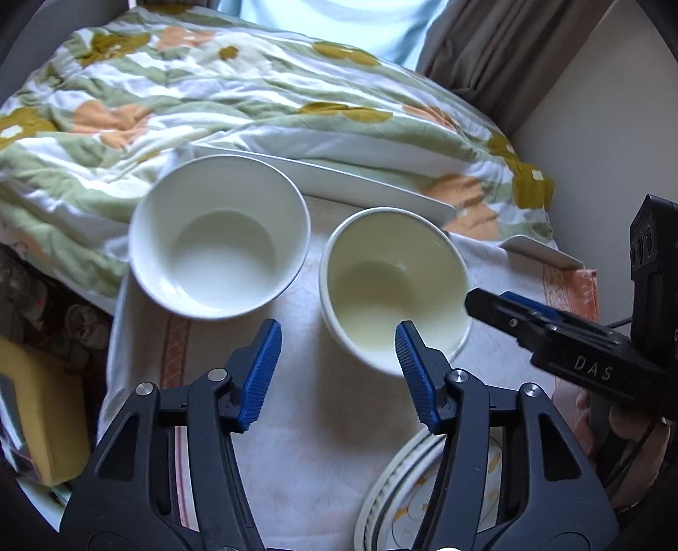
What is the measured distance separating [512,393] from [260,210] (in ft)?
0.617

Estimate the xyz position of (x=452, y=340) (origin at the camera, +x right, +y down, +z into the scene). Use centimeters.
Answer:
(7.7, 5.6, 16.0)

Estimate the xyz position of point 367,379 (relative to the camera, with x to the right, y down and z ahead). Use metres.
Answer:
(0.021, 0.091, 0.182)

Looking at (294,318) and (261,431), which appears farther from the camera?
(294,318)

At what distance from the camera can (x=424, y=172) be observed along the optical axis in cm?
58.4

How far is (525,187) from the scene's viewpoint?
26.11 inches

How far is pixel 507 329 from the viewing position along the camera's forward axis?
0.121m

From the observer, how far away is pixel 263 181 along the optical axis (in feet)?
0.560

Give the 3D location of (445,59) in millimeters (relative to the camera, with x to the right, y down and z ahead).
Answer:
(511, -954, 901)

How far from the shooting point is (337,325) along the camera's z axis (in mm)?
134

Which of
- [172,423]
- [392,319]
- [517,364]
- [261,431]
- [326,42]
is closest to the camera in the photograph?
[172,423]

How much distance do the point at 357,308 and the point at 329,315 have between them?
0.224ft

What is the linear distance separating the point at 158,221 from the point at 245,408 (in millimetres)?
136

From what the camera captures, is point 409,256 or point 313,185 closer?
point 409,256

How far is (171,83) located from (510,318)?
83.0 centimetres

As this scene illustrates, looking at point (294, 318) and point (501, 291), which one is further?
point (501, 291)

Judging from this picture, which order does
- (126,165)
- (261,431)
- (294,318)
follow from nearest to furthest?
(261,431) → (294,318) → (126,165)

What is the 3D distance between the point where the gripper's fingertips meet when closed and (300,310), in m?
0.065

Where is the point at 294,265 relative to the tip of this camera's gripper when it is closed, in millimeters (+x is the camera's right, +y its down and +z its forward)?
(-25, -31, 18)

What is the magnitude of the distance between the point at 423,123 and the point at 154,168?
0.570m

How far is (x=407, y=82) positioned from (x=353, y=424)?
3.217 ft

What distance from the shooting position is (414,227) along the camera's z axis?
18.8 cm

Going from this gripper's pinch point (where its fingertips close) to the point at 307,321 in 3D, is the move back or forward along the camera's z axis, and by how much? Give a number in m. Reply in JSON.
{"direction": "forward", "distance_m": 0.056}

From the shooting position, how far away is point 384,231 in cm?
18.4

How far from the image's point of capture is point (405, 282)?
8.32 inches

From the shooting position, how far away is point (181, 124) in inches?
17.36

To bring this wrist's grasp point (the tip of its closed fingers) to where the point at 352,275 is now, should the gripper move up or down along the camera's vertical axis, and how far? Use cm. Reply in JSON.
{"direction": "up", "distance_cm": 2.3}
